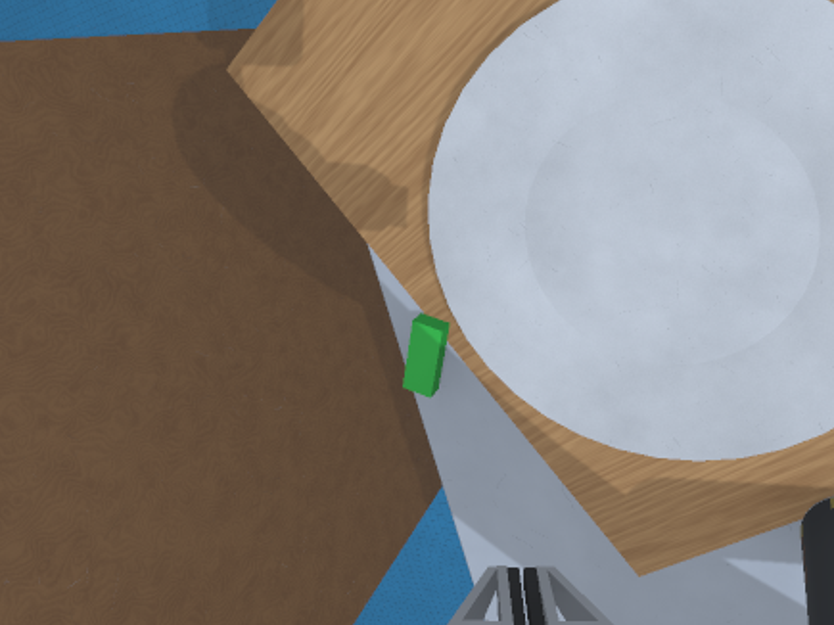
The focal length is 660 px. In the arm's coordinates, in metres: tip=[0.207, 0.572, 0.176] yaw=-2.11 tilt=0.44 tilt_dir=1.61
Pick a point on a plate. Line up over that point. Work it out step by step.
Plate: pixel (696, 213)
Going straight down, the gripper lands at: (661, 229)
Gap right in the picture ≈ 0.016 m
Gap up in the picture ≈ 0.011 m
Picture right, in the arm's axes = (cos(yaw), sin(yaw)) = (cos(-2.11), sin(-2.11)) = (-0.513, -0.858)
Picture up, in the arm's axes = (-sin(yaw), cos(yaw)) = (0.858, -0.513)
Move = gap right * picture right + gap up * picture up = 0.016 * (-0.513, -0.858) + 0.011 * (0.858, -0.513) = (0.001, -0.019) m
New position = tip + move = (0.207, 0.572) + (0.001, -0.019) = (0.208, 0.553) m
Length of the move = sqrt(0.001^2 + (-0.019)^2) = 0.019 m
Lined up to begin with (within 0.02 m)? 0.019 < 0.02, so yes
